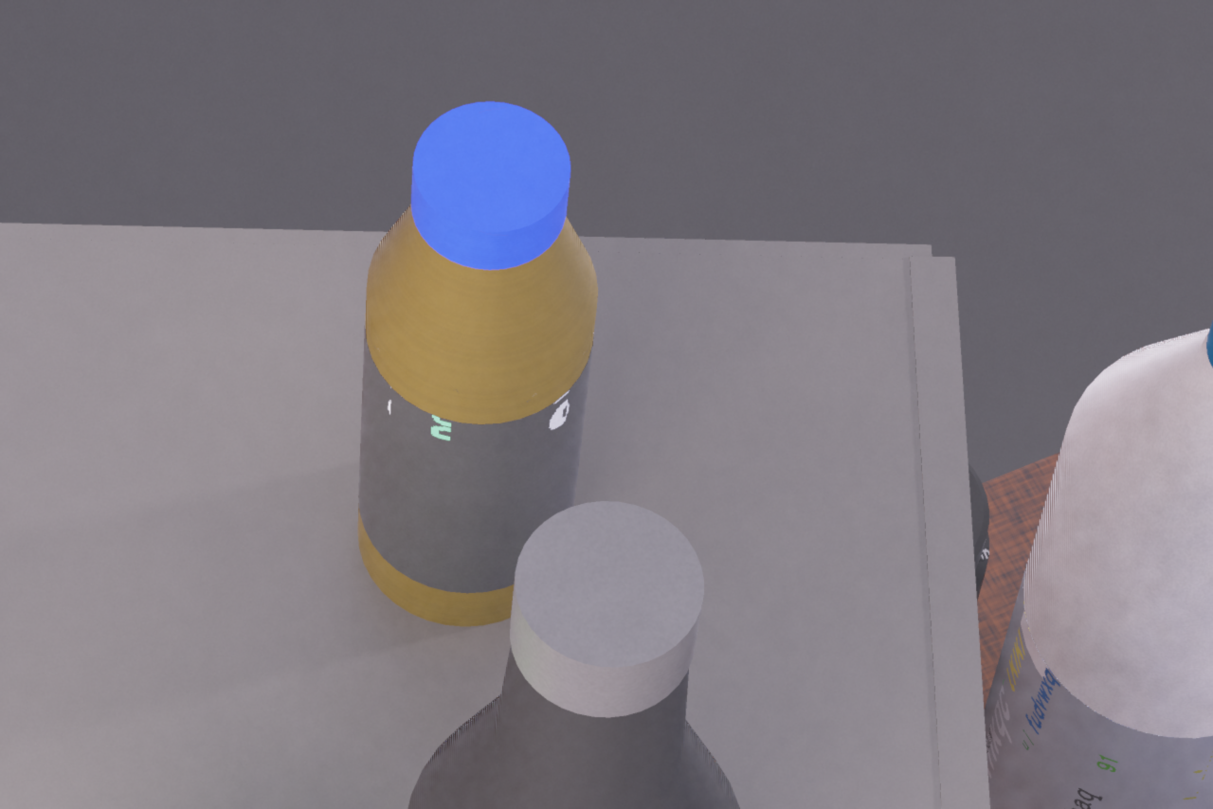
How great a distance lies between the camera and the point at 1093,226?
7.643 ft

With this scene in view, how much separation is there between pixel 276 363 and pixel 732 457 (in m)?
0.10

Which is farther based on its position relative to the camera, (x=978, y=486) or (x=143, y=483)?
(x=978, y=486)

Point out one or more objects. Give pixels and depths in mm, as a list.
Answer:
- bottle [473,366]: 892 mm

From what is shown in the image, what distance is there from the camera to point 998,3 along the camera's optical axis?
2399mm

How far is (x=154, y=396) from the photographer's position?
39.51 inches

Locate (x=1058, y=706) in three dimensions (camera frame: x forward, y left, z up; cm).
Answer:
(133.3, -13.2, -8.8)

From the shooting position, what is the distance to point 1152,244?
232.6cm

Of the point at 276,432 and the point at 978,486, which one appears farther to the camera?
the point at 978,486

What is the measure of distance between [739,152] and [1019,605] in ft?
3.32

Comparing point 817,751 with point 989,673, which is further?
point 989,673

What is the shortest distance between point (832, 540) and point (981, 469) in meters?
1.26

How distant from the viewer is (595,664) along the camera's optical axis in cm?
71.4

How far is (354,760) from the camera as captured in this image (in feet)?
3.15

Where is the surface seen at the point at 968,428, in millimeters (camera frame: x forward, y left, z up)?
(2262, -179, -12)

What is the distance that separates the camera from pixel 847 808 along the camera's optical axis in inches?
37.88

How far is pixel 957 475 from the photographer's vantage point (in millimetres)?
1006

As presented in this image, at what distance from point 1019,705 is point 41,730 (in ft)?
1.53
